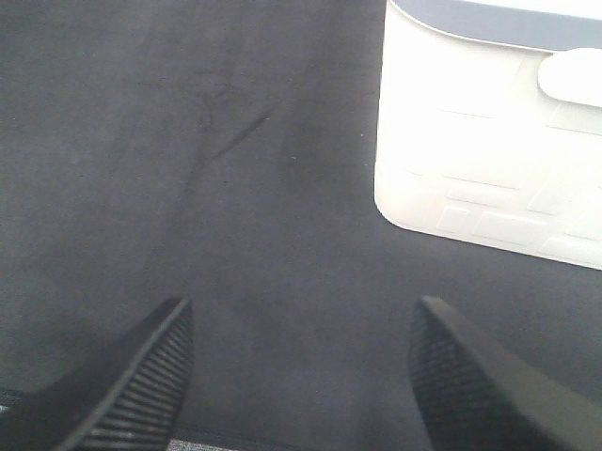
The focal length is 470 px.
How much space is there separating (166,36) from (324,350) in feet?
1.242

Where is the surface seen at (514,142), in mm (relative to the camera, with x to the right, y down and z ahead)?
(113, -36, 251)

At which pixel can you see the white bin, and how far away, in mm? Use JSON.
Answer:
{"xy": [489, 141], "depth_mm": 255}

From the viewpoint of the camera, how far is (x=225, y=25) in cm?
52.1

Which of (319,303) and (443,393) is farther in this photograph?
(319,303)

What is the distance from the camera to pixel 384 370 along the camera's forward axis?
314 millimetres

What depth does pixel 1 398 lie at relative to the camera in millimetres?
307

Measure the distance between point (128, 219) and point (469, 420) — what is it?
346 mm

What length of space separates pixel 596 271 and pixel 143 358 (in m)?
0.359

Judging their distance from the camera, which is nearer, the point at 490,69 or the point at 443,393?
the point at 443,393

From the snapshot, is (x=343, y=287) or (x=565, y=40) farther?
(x=343, y=287)

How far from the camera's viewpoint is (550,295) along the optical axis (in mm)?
339

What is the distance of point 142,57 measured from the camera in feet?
1.622

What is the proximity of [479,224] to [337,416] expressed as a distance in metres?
0.161

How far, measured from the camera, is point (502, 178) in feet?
0.916

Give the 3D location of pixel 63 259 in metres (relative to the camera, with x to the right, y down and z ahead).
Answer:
(-0.183, 0.039, 0.366)

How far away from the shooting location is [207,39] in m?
0.509

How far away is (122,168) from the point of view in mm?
415
